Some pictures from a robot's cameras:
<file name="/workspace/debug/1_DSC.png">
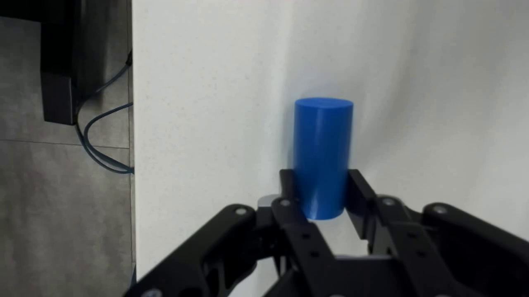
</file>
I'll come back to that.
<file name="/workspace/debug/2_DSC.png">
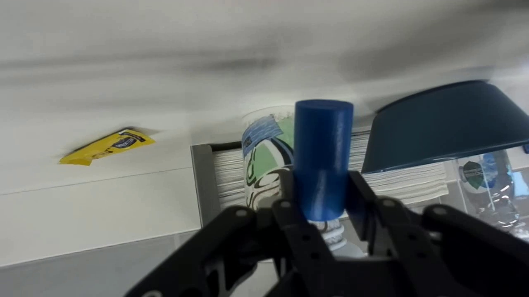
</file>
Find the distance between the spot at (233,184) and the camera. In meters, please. 0.354 m
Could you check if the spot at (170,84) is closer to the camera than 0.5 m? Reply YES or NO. YES
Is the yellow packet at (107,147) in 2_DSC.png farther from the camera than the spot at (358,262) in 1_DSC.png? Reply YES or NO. YES
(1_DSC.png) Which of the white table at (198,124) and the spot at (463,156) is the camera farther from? the spot at (463,156)
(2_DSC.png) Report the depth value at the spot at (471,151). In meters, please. 0.242 m
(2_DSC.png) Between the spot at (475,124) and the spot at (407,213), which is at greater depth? the spot at (475,124)
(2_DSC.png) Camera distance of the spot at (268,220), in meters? 0.124 m
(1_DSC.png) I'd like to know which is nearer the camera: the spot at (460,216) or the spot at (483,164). the spot at (460,216)
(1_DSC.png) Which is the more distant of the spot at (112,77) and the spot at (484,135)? the spot at (112,77)
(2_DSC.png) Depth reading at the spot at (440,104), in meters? 0.273 m
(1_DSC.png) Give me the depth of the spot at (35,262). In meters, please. 0.988 m
